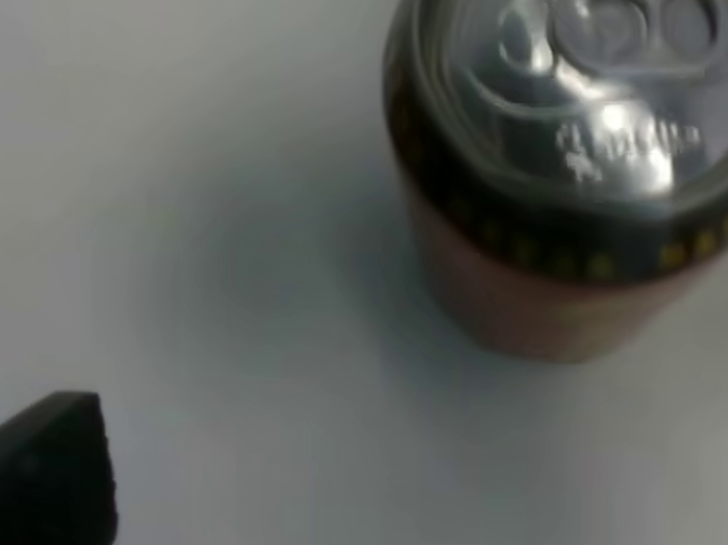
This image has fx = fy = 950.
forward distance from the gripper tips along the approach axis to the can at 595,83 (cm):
2.5
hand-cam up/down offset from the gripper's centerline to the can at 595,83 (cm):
up: 4.3
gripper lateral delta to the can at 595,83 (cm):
right: 1.3
